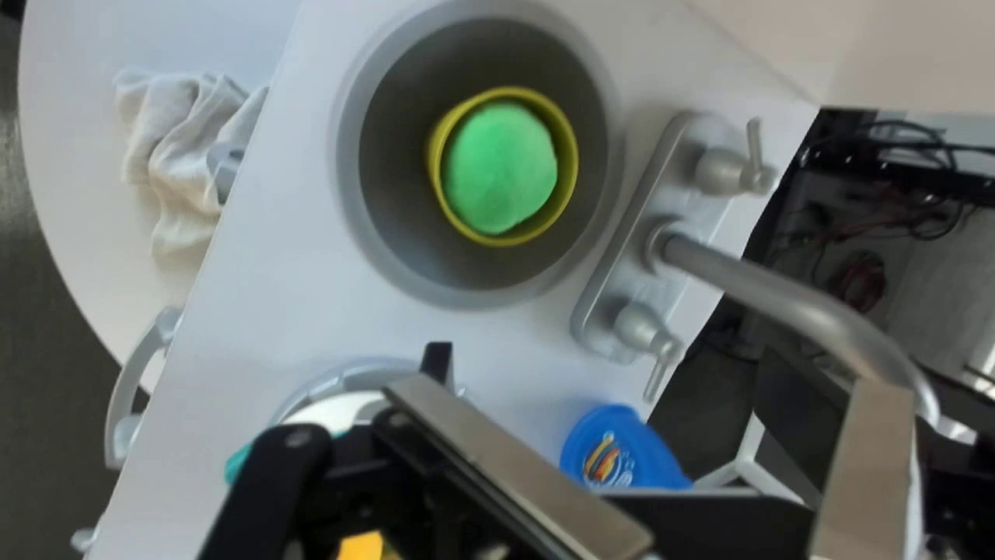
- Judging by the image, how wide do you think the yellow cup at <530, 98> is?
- 79 mm
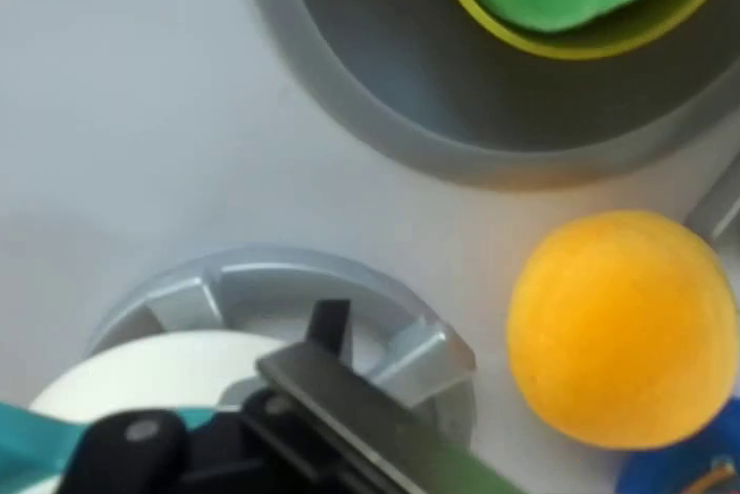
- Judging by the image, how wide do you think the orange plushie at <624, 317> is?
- 58 mm
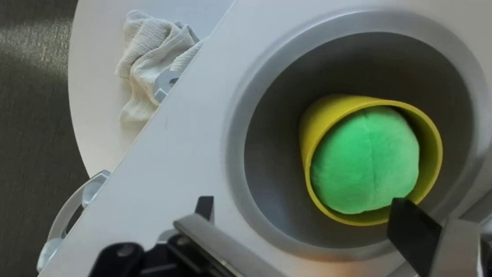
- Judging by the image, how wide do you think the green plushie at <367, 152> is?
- 62 mm
